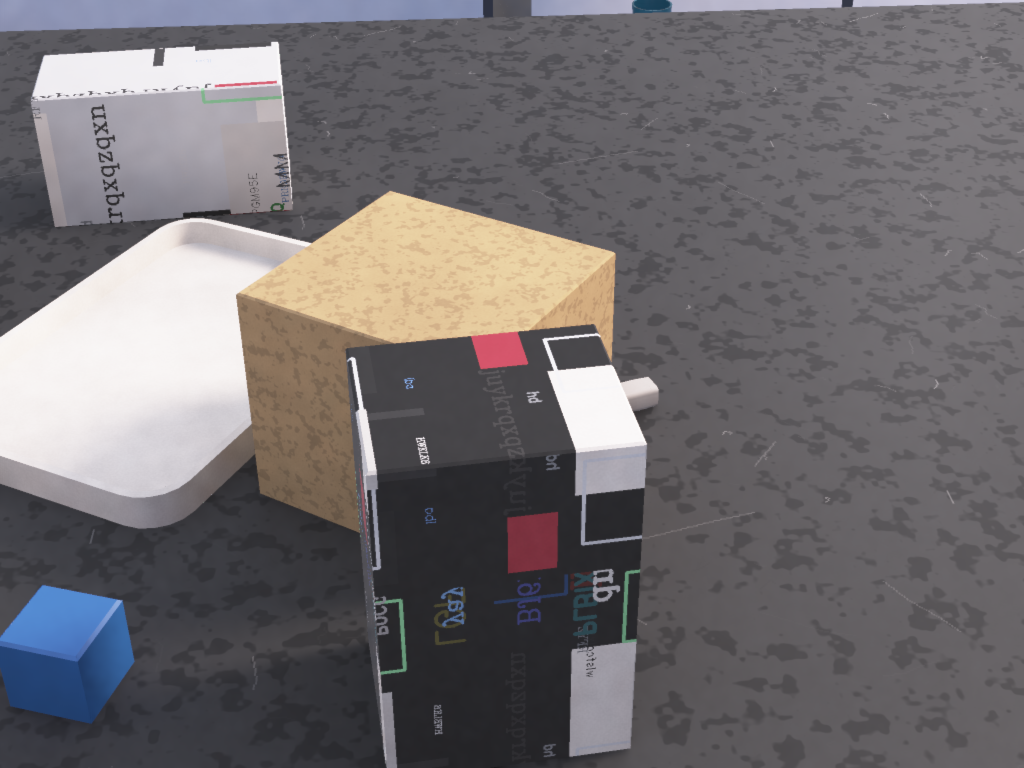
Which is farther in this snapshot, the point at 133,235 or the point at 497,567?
the point at 133,235

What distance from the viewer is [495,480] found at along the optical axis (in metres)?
0.41

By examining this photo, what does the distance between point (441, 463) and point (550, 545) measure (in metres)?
0.04

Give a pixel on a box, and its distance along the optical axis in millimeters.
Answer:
(498, 545), 422 millimeters

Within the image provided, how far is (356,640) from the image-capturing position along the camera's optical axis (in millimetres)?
521

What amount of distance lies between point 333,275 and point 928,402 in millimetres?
263

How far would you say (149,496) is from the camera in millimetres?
565

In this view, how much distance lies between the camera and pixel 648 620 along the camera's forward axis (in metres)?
0.53

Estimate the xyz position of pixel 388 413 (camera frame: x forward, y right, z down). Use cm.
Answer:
(42.4, -3.5, 0.8)

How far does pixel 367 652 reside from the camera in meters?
0.52

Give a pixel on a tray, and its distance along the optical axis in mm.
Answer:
(137, 378), 654 mm

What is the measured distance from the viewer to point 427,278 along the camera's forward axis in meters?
0.55

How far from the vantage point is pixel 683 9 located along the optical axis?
3.15m

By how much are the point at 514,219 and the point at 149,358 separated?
213mm

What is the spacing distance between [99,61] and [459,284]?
0.33 metres

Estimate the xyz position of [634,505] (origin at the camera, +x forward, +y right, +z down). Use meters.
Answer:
(0.423, 0.034, 0.034)

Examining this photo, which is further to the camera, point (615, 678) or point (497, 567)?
point (615, 678)

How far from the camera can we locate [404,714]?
45.2cm

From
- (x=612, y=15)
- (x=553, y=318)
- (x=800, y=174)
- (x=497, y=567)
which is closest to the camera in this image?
(x=497, y=567)
